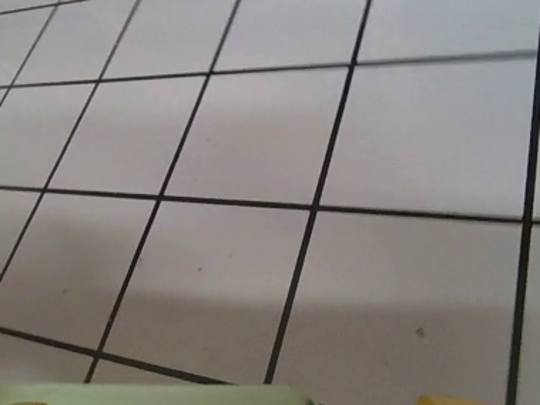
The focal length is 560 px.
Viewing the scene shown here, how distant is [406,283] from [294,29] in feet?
0.652

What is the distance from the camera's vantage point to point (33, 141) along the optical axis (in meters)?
0.416

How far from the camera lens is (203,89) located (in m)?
0.382

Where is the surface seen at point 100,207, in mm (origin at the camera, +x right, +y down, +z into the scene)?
(-109, 3, 355)

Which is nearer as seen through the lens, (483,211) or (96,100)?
(483,211)

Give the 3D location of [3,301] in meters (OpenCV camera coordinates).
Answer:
(-0.168, 0.063, 0.340)

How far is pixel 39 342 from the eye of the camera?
0.313m

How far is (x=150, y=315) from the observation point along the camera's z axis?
298mm

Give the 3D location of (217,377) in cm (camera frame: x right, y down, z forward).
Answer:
(-2.6, 8.4, 26.8)

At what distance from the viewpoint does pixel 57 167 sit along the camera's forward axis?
1.285 ft

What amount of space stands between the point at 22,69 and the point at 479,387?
43.3 cm

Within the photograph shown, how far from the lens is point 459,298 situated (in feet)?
0.825

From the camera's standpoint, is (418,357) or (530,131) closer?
(418,357)

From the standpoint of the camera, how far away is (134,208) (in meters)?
0.344

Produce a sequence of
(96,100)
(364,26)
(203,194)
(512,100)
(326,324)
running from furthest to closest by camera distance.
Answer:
(96,100) > (364,26) > (203,194) > (512,100) > (326,324)

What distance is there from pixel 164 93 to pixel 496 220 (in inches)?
9.22

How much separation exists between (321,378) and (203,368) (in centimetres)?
5.9

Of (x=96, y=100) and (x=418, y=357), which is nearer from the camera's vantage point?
(x=418, y=357)

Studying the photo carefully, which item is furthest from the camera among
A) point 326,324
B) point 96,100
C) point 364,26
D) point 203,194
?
point 96,100

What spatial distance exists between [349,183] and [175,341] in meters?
0.123

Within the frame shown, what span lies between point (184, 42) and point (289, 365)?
0.850 feet

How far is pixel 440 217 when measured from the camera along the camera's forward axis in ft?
0.902

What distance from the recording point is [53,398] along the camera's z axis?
0.171 meters
